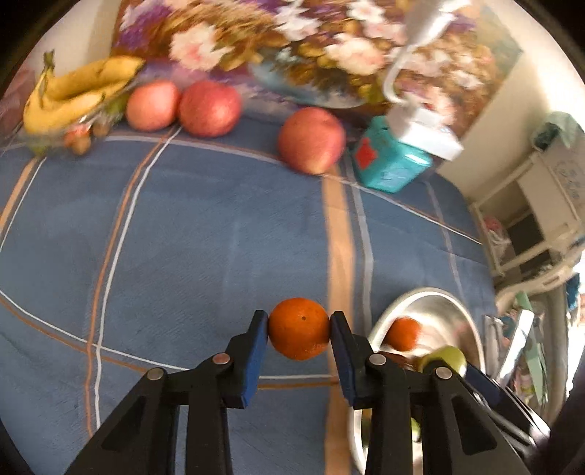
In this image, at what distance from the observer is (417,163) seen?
244 millimetres

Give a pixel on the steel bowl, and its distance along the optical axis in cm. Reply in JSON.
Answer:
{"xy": [431, 296], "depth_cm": 21.3}

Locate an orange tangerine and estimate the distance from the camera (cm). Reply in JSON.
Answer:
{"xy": [299, 328], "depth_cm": 11.2}

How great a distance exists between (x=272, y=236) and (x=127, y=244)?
0.433 feet

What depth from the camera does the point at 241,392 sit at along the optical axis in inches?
2.58

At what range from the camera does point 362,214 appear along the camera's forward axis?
0.25 m

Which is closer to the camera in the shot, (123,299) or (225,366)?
(225,366)

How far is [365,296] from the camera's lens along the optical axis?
212mm

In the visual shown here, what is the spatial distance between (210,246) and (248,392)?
133 millimetres

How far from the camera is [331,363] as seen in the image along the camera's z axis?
17.6cm

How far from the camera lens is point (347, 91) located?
23.9 cm

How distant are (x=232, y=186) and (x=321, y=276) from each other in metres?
0.12

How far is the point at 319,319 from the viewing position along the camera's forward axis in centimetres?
11.7

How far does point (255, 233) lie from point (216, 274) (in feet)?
0.17

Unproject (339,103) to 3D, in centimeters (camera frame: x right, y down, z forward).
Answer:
(6.0, -21.4, 25.5)

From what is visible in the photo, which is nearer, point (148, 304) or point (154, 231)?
point (148, 304)

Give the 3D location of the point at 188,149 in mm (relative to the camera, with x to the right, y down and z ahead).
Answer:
(-118, -118, 208)

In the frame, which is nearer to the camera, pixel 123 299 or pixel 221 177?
pixel 123 299

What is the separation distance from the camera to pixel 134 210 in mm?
162
